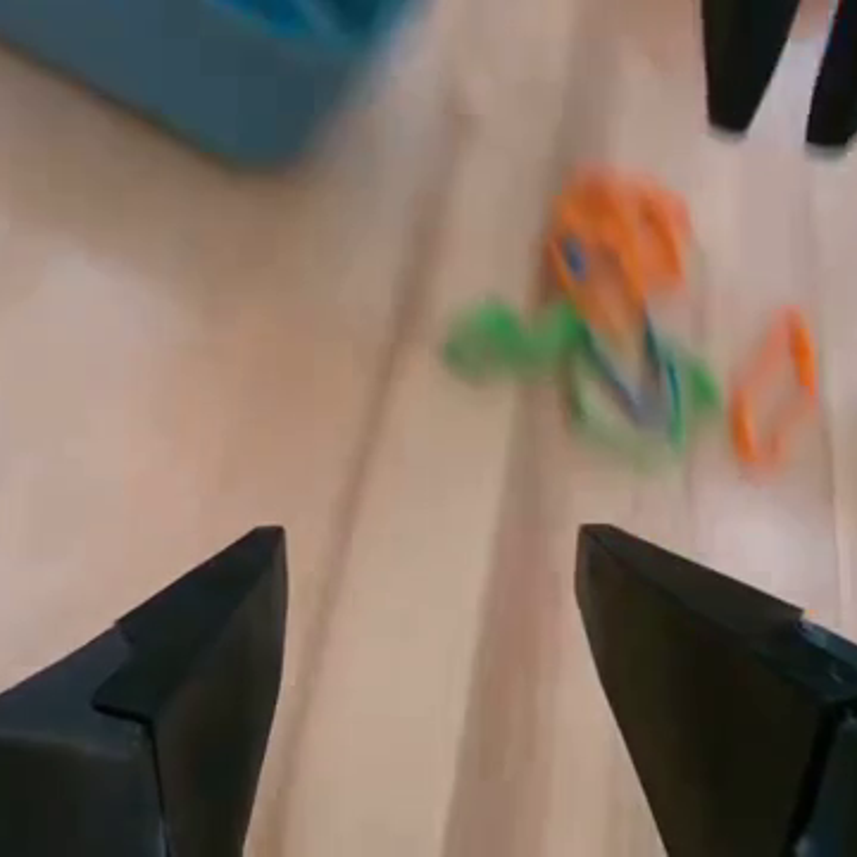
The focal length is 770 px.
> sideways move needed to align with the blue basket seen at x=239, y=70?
Left by 41 mm.
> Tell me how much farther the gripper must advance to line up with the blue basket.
118 mm.
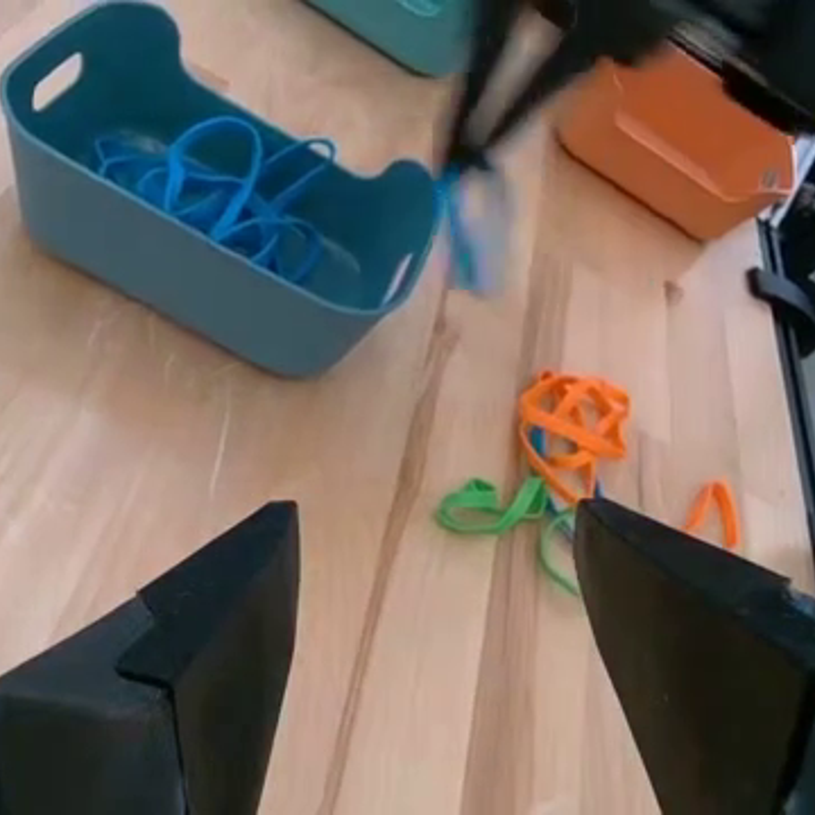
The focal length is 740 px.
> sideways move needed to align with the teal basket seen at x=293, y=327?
Left by 37 mm.
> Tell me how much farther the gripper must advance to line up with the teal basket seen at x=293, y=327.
158 mm.
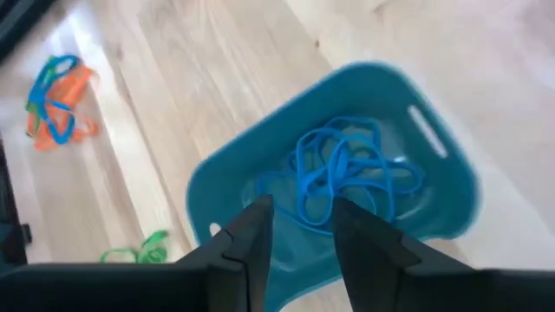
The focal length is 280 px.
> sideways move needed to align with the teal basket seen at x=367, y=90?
Right by 44 mm.
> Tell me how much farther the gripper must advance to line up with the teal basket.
79 mm.
